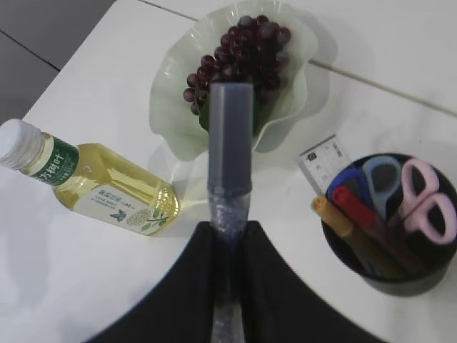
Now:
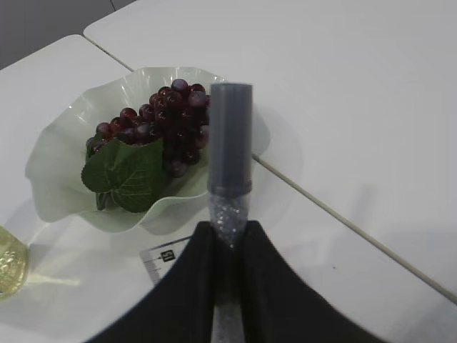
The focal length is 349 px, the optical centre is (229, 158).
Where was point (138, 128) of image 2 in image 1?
[225, 72]
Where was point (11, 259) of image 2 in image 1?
[166, 194]
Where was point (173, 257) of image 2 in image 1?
[315, 157]
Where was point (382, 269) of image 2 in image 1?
out of view
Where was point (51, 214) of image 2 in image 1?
[186, 156]
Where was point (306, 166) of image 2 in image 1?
[377, 62]
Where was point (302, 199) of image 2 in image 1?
[380, 92]
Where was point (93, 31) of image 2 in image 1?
out of view
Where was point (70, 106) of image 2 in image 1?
[159, 67]
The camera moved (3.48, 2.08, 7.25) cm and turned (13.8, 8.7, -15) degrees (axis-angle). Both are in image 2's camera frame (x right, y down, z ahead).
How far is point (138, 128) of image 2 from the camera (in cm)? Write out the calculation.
Same point in image 1: (225, 72)
Lens distortion: small
With the camera's turn undone = (225, 72) rotated by (-13.8, -8.7, 15) degrees = (184, 152)
Parallax in x = 184 - 138 = 46 px
Pixels from centre = 184 - 229 = -45 px
Depth = (focal length * move right - pixels from centre * move ahead) / parallax = (349 * 3.48 - (-45) * 7.25) / 46 = (1214.52 - (-326.25)) / 46 = 1540.77 / 46 = 33.5 cm
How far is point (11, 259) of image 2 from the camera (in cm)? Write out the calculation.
Same point in image 1: (166, 194)
Lens distortion: small
With the camera's turn undone = (166, 194) rotated by (-13.8, -8.7, 15) degrees = (85, 258)
Parallax in x = 85 - 11 = 74 px
Pixels from centre = 85 - 229 = -144 px
Depth = (focal length * move right - pixels from centre * move ahead) / parallax = (349 * 3.48 - (-144) * 7.25) / 74 = (1214.52 - (-1044)) / 74 = 2258.52 / 74 = 30.5 cm
